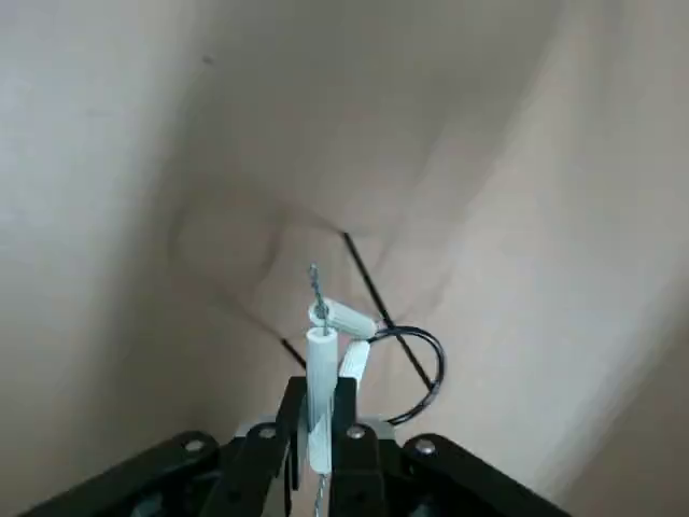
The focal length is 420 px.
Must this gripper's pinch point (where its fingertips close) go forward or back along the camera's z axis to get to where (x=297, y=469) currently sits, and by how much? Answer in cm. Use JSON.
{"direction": "back", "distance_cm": 3.6}

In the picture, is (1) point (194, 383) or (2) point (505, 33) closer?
(2) point (505, 33)

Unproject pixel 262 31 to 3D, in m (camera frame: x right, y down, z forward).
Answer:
(-0.060, -0.165, 0.294)

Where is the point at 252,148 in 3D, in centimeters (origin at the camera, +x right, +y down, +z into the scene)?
(-7.2, -9.0, 32.1)

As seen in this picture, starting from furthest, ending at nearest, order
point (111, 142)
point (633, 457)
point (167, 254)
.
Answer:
point (633, 457), point (167, 254), point (111, 142)

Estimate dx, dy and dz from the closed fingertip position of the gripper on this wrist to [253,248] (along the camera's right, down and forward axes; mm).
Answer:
(-69, -64, 194)

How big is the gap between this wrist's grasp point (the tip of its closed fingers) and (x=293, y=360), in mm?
254

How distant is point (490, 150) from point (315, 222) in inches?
6.85

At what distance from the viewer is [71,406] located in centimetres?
35.4

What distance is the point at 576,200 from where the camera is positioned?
43.4 centimetres

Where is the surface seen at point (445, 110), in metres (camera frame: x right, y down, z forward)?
(0.084, -0.131, 0.355)

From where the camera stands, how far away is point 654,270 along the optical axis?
20.13 inches

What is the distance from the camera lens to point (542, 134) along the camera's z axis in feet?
1.29

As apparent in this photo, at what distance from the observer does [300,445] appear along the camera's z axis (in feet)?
0.41

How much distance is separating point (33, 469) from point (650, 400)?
0.77 metres

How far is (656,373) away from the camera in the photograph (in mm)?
593

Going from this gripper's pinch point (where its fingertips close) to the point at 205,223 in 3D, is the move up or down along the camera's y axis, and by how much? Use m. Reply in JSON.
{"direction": "up", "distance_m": 0.083}

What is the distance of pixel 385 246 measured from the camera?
15.23 inches

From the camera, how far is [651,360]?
22.76 inches

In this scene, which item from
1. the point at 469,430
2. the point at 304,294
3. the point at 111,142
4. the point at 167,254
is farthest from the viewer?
the point at 469,430

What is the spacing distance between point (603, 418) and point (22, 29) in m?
0.76

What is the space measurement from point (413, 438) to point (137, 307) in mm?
298

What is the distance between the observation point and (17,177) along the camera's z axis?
0.28 meters

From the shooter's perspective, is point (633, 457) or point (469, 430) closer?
point (469, 430)

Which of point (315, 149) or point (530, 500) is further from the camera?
point (315, 149)

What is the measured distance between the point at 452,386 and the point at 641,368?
1.001ft

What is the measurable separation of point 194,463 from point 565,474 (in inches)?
27.20
